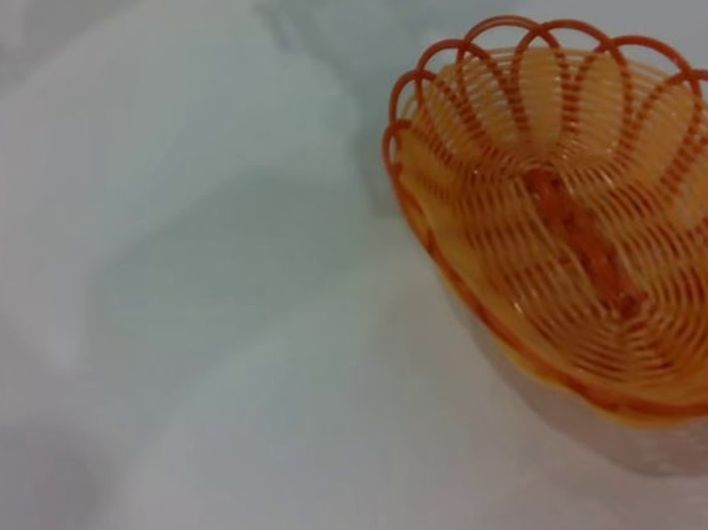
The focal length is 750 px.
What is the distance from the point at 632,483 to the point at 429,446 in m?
0.069

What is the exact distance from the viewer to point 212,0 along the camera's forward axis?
0.462 m

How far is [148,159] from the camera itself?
0.378 m

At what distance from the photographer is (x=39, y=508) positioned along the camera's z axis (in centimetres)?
26.6

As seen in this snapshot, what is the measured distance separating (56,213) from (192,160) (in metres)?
0.067

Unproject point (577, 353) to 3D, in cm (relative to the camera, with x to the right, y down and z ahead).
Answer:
(7.8, 3.1, 26.7)

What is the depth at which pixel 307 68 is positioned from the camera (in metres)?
0.415

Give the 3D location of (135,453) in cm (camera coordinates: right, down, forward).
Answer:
(-7.9, 6.8, 27.7)

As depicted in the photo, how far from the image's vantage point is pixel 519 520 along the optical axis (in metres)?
0.251

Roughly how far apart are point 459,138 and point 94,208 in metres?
0.173

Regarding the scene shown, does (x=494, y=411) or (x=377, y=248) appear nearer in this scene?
(x=494, y=411)

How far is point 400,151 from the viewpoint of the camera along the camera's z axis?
290mm

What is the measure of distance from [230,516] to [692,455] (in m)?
0.159

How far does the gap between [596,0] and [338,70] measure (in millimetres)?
155

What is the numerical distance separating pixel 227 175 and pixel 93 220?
0.065 m

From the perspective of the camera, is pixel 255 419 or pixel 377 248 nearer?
pixel 255 419

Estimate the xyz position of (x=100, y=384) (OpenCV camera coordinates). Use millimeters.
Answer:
(-98, 47, 296)

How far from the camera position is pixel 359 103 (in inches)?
15.52

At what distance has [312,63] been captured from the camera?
1.372 ft

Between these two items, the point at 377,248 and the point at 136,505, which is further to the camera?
the point at 377,248

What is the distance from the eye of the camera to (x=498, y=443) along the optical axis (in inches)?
10.60
